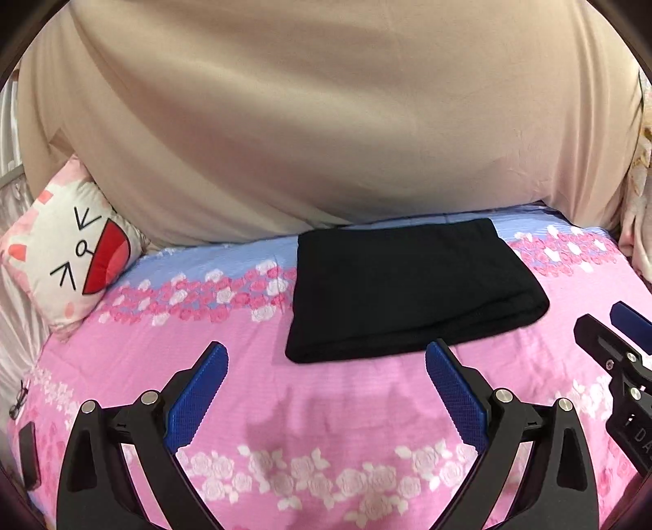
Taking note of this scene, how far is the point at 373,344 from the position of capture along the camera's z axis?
0.24m

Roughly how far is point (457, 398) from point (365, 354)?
176 millimetres

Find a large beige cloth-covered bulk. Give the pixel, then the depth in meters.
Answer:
[326,122], 0.270 meters

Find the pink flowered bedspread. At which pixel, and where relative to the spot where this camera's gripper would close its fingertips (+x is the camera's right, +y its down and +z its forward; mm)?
(326, 408), offset (0, 93, 86)

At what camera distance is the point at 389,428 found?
190 mm

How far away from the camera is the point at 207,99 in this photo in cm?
24.2

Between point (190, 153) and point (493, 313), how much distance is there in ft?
1.56

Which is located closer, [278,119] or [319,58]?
[319,58]

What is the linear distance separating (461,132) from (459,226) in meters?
0.14

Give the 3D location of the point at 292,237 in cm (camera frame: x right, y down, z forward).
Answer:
(-6.6, -7.0, 47.9)

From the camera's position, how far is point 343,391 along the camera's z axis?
8.99 inches

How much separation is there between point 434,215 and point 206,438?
0.49 m

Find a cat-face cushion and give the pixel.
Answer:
[69, 253]

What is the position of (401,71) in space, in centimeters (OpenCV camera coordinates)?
(8.8, -23.9, 21.8)

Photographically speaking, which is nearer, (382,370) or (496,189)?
(382,370)

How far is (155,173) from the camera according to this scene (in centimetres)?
35.6

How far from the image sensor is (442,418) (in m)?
0.18

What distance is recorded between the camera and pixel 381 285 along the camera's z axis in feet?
0.91

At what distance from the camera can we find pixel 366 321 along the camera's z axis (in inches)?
9.78

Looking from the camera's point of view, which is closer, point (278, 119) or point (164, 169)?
point (278, 119)
